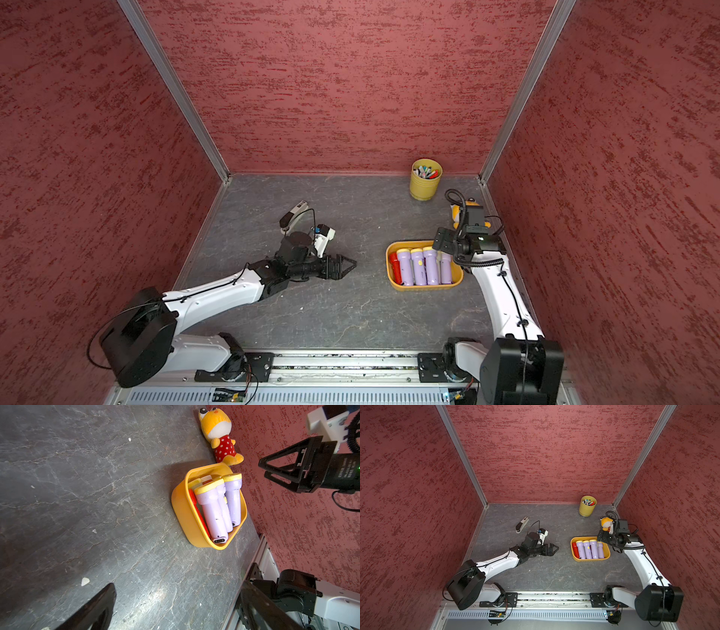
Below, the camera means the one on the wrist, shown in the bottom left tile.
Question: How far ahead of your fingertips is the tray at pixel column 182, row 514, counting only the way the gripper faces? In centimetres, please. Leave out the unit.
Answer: 16.6

